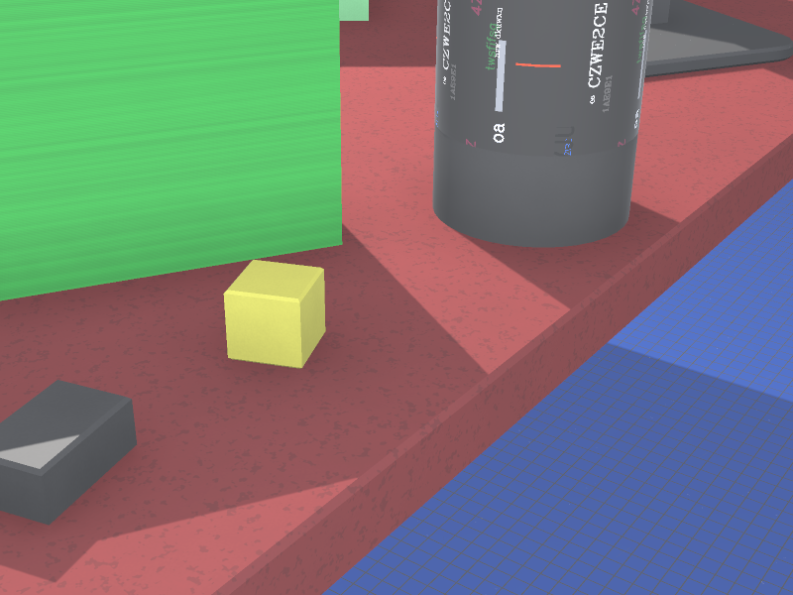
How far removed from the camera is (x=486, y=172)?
46.7 centimetres

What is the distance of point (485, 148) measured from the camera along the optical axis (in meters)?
0.46

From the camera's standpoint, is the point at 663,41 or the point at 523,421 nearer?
the point at 663,41

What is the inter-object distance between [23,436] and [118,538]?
40 mm

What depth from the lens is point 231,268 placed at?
454 mm

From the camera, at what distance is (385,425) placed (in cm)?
35.4

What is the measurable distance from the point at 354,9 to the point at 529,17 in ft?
1.35

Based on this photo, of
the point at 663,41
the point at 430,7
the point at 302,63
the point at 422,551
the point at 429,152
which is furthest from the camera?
the point at 422,551

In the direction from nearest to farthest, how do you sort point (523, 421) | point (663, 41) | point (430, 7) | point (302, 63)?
point (302, 63) → point (663, 41) → point (430, 7) → point (523, 421)

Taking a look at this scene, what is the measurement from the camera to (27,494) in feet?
1.00

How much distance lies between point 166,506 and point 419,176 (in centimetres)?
26.9

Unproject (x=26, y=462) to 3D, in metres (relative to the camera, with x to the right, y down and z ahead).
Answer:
(-0.098, 0.044, 0.303)

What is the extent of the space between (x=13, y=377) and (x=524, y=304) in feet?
0.60

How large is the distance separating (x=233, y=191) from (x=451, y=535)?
2.996ft

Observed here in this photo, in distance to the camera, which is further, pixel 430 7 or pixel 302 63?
pixel 430 7

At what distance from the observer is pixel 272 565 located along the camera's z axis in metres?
0.30

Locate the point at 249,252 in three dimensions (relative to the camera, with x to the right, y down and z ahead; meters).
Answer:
(-0.059, -0.018, 0.459)

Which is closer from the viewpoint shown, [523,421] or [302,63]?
[302,63]

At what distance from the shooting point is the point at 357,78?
2.276 ft

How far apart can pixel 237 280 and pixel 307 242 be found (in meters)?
0.09

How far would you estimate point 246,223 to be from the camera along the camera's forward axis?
45.3cm

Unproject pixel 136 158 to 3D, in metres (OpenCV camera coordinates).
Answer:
(-0.097, -0.052, 0.424)

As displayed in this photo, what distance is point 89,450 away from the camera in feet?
1.04
